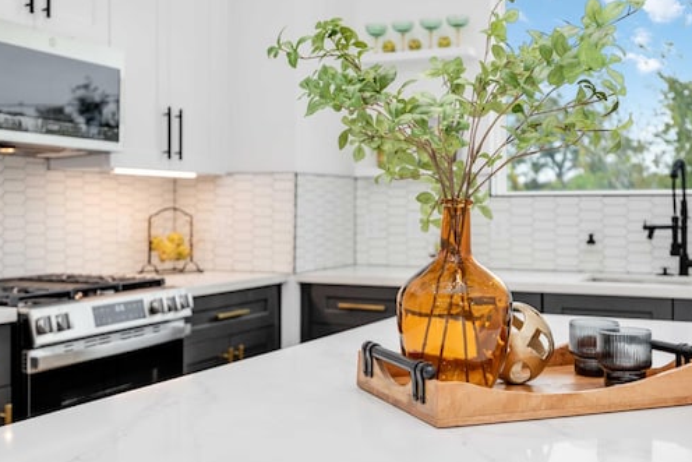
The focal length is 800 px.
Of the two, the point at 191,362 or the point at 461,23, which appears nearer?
the point at 191,362

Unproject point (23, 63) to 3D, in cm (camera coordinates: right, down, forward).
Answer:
(-117, -60, 289)

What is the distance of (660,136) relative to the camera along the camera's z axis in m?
4.07

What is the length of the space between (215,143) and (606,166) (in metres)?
2.02

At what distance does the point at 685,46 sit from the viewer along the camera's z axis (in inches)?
159

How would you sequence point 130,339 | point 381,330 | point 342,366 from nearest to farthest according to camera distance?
1. point 342,366
2. point 381,330
3. point 130,339

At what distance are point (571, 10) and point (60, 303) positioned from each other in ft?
10.2

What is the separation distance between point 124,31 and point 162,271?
4.01 ft

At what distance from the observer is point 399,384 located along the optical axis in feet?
4.52

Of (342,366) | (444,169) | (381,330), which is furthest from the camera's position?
(381,330)

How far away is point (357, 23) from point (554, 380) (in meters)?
3.49

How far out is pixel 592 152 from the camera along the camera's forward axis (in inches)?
166

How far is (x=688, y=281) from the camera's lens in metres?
3.83

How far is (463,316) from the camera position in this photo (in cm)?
130

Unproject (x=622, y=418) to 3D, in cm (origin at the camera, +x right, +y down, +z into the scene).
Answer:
(44, 30, 129)

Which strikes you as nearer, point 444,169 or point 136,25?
point 444,169

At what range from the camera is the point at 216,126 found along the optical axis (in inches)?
161

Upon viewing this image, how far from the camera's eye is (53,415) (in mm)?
1272

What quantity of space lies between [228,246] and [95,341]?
1.45 m

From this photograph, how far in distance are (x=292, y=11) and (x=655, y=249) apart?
215 cm

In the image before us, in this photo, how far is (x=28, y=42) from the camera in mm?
2915

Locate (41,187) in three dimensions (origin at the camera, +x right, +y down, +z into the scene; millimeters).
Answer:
(-1349, -191, 3547)
